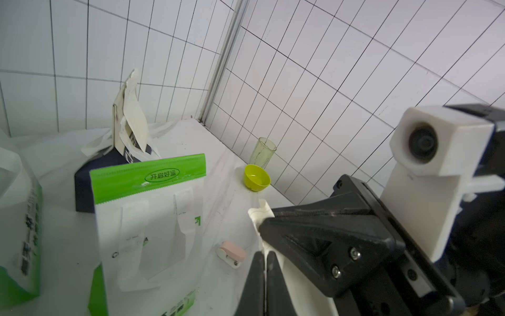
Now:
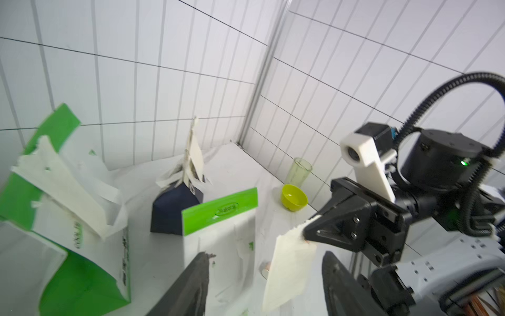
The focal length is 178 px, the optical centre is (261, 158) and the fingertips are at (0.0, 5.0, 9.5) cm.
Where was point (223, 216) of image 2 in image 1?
[158, 183]
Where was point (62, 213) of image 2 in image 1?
out of view
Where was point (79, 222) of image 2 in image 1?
out of view
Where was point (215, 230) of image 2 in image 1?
[146, 200]
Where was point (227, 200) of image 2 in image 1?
[162, 164]
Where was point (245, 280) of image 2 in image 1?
[189, 258]
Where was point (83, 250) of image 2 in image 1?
out of view
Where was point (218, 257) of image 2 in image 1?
[152, 232]
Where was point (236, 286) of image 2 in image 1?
[176, 266]
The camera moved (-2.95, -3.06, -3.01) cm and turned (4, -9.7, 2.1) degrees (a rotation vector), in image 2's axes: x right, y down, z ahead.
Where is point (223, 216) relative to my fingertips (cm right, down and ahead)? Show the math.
In image 1: (158, 183)
Lens distortion: small
Without the rotation = (158, 183) rotated by (-4, 9.7, -2.1) degrees = (195, 196)
Parallax in x = 195 − 223 = -28 px
Pixels from centre = 195 − 261 = -66 px
Depth = (focal length × move right − pixels from centre × move ahead) / parallax = (178 × (-2.95) − (-66) × (-3.01)) / (-28) = (-525.1 − 198.66) / (-28) = -723.76 / (-28) = 25.8 cm
Right of the camera ≈ -5.5 cm
Down from the camera ≈ 7.8 cm
Offset = (right, down, depth) − fingertips = (-5.5, 7.8, 25.8) − (0.0, 5.0, 9.5) = (-5.5, 2.8, 16.3) cm
Between the fingers? no
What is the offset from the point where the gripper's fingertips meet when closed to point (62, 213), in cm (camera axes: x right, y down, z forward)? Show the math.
In image 1: out of view, so can't triangulate
Estimated depth ≈ 19.9 cm
Right of the camera ≈ -22.4 cm
Down from the camera ≈ 5.7 cm
Offset = (right, down, depth) − fingertips = (-22.4, 5.7, 19.9) − (0.0, 5.0, 9.5) = (-22.4, 0.7, 10.4) cm
Between the fingers? no
